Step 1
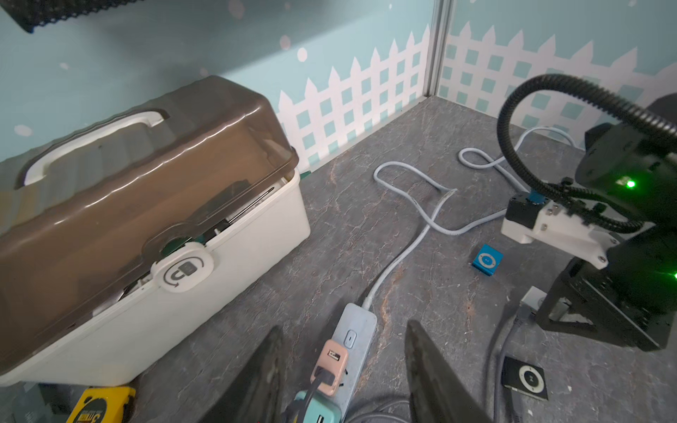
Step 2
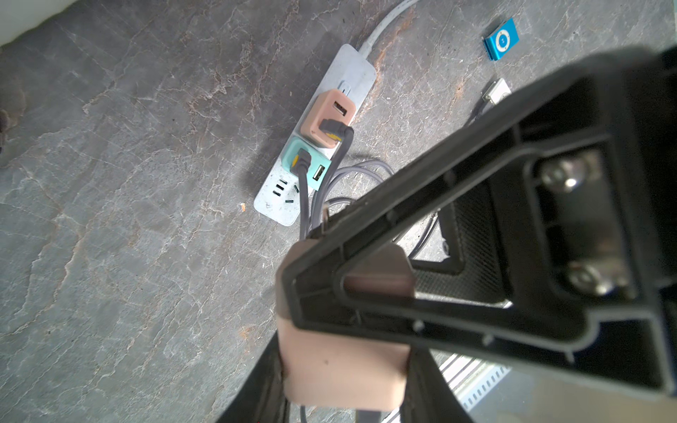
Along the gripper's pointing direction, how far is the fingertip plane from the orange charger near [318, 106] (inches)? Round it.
6 inches
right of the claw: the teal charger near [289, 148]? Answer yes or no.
no
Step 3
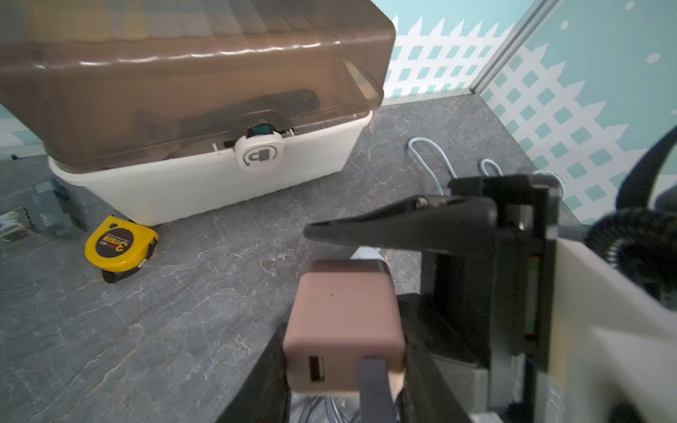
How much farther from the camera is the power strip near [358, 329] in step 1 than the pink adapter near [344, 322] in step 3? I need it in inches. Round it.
8 inches
